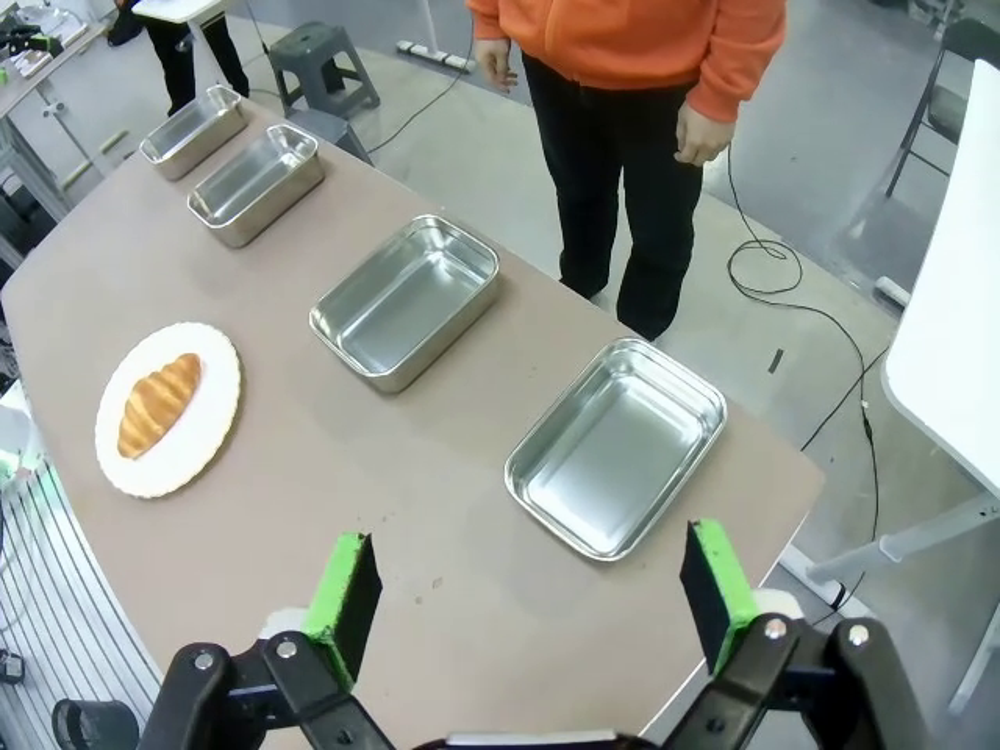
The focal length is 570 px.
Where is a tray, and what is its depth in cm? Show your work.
Pixel: (605, 461)
Edge pixels: (550, 527), (683, 368)
Apparent size = √((683 − 550)² + (527 − 368)²) = 207 px
True size ≈ 18.3 cm
Depth = focal length × true size ÷ apparent size = 570 × 18.3 ÷ 207 = 50.4 cm
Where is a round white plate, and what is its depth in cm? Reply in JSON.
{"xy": [150, 475], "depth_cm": 54.1}
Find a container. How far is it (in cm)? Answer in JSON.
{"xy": [292, 175], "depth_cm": 67.3}
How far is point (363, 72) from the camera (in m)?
2.16
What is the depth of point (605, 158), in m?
1.07
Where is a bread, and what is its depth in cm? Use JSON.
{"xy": [161, 397], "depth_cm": 55.9}
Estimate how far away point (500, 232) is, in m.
1.80
